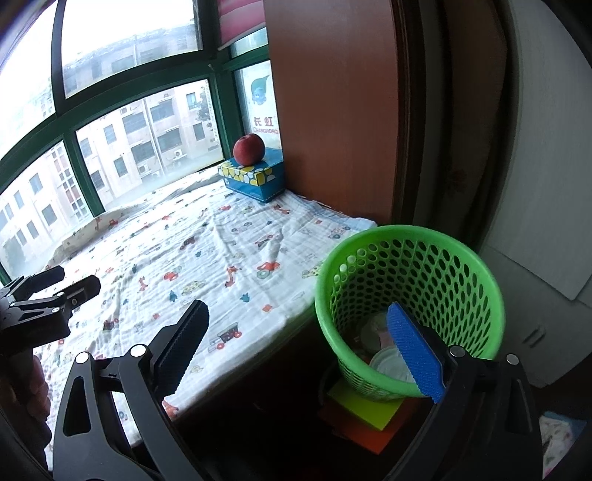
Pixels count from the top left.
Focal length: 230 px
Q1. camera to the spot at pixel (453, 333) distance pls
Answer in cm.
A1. 30.3 centimetres

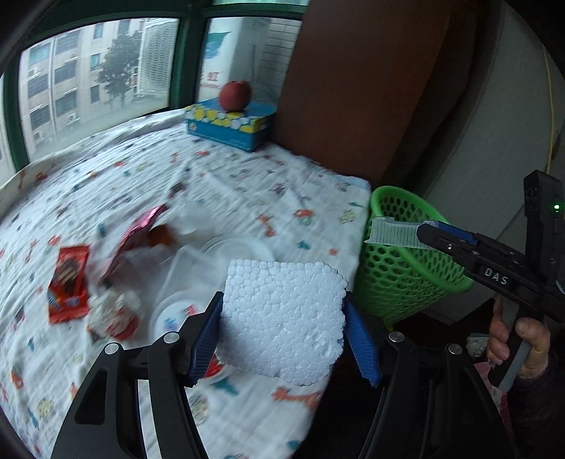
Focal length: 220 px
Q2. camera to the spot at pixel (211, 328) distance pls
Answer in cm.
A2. 8.7 centimetres

